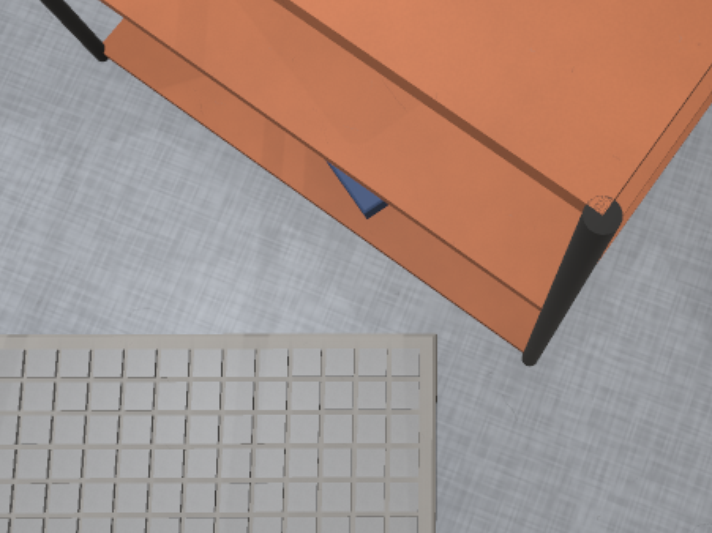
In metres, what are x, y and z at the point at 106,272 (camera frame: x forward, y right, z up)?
(0.562, -0.148, -0.004)

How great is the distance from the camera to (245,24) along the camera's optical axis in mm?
404

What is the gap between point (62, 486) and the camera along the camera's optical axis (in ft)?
1.71

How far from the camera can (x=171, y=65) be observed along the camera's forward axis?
1.892ft

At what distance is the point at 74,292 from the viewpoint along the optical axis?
0.56m

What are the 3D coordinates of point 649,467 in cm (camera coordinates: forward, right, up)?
(49.2, 17.1, -11.8)

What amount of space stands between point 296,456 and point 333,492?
0.03 meters

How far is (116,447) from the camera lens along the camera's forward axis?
20.63 inches

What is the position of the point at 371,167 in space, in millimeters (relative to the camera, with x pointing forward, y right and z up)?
(382, 7, 42)

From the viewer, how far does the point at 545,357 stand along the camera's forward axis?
0.51m

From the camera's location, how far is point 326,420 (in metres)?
0.51

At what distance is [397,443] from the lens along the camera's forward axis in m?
0.50

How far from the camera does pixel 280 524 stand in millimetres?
499
